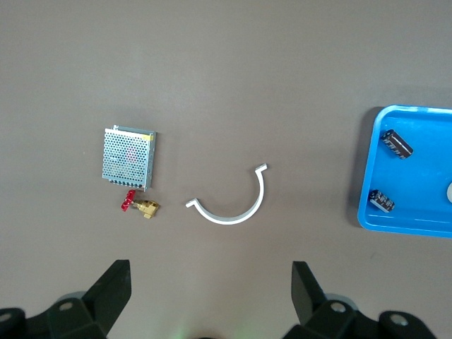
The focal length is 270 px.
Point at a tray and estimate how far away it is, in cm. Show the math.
Position in the image: (414, 181)
Edge pixels: (404, 233), (414, 107)
Size in the image = √((414 - 404)² + (233 - 107)²) = 126 px
True size ≈ 26.2 cm
Depth = focal length × true size / size in the image = 270 × 26.2 / 126 = 56.1 cm
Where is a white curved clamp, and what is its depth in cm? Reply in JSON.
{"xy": [222, 220], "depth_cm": 61.7}
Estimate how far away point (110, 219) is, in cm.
65.7
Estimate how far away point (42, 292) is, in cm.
71.2
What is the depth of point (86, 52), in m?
0.582
